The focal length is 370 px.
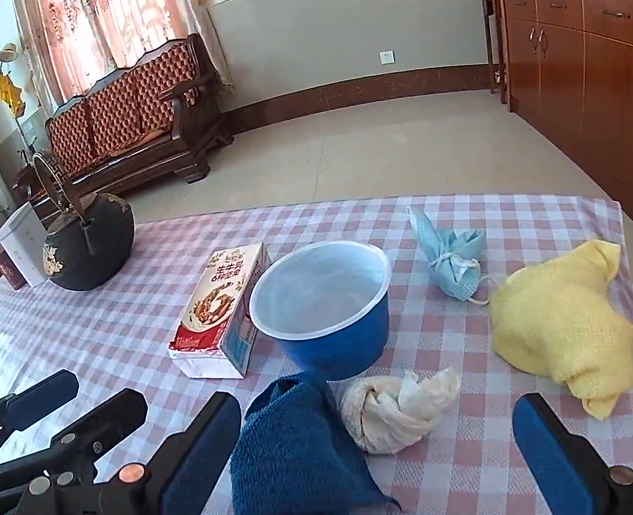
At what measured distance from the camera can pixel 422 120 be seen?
1.868 m

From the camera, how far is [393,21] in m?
1.978

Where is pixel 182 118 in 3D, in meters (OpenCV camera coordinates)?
(-0.777, -0.787, 1.888)

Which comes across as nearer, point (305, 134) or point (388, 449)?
point (388, 449)

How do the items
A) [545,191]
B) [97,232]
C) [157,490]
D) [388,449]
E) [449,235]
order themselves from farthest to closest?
[545,191] → [97,232] → [449,235] → [388,449] → [157,490]

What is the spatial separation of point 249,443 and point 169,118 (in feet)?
8.378

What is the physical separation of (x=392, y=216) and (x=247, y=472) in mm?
269

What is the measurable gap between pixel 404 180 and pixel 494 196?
109.9 centimetres

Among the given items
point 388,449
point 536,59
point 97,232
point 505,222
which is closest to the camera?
point 388,449

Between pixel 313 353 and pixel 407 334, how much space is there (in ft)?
0.230

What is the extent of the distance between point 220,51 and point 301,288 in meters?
2.514

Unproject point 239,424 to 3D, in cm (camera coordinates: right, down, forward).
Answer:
(-2.6, 5.2, 10.8)

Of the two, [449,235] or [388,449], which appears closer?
[388,449]

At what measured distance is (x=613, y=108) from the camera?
80.8cm

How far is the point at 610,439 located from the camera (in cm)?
12.6

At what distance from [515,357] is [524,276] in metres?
0.049

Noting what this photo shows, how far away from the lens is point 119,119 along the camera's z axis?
7.562 feet

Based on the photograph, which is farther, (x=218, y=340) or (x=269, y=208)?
(x=269, y=208)

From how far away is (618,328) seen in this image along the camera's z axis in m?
0.127

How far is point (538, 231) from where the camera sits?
26.8 cm

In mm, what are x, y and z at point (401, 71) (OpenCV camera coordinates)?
(515, -1250, 2178)

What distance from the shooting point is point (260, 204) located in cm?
153.8

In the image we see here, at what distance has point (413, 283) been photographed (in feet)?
0.869
